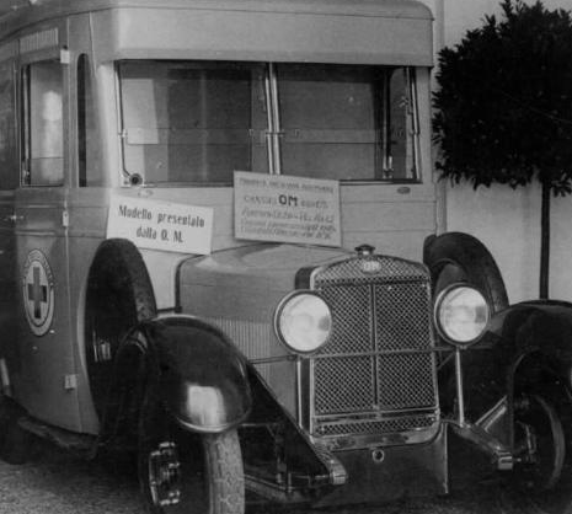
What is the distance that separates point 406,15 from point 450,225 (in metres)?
2.19

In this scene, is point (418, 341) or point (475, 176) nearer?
point (418, 341)

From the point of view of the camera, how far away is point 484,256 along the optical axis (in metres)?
4.71

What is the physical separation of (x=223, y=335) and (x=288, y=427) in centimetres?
37

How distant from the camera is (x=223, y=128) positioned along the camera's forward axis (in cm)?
467

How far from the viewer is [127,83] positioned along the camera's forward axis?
459cm

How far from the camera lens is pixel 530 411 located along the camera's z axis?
4259mm

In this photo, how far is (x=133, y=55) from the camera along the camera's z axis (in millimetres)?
4481

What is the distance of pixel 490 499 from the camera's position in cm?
481

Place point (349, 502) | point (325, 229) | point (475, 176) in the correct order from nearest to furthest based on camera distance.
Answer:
point (349, 502) → point (325, 229) → point (475, 176)

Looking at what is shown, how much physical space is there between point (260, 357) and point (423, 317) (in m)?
0.61

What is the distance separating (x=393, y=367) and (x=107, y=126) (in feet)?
4.90

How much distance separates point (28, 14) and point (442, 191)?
2803 millimetres

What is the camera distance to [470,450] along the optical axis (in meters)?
3.98

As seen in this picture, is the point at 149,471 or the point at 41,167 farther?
the point at 41,167

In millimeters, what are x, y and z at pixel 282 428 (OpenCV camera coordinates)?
(-12, 569, 3788)

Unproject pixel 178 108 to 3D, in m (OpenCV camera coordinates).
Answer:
(-0.43, -0.60, 4.63)

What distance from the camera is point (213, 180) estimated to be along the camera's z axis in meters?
4.66

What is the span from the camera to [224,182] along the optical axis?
4.65 meters

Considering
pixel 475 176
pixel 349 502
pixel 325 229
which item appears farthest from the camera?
pixel 475 176

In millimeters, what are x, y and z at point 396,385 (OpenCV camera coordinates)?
(393, 457, 4069)

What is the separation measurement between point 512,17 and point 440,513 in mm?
2837

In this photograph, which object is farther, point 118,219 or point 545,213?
point 545,213
